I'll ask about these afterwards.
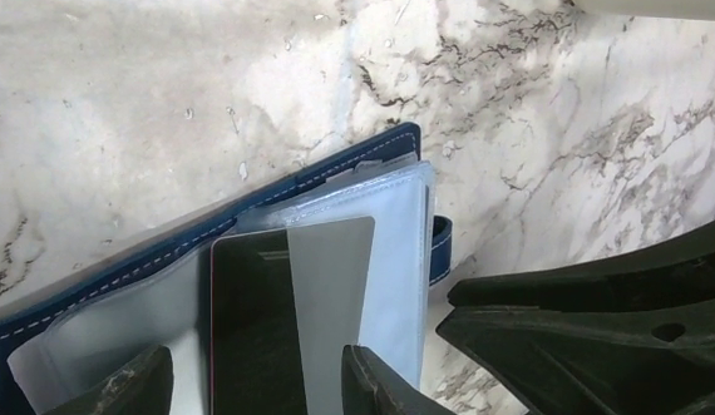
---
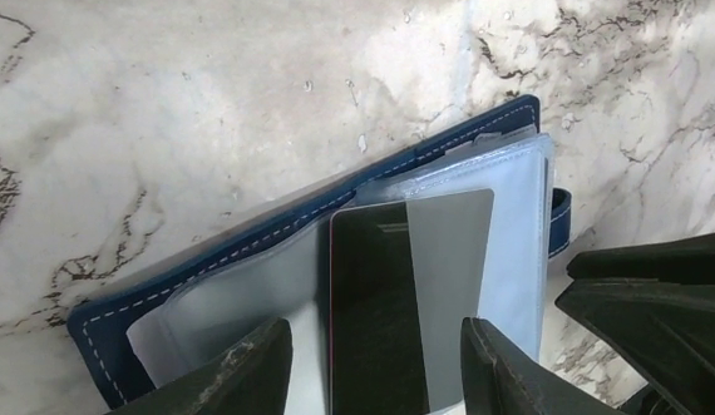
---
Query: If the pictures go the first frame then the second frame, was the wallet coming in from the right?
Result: no
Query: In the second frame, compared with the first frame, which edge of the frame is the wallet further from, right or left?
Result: left
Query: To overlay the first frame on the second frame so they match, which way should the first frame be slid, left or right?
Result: right
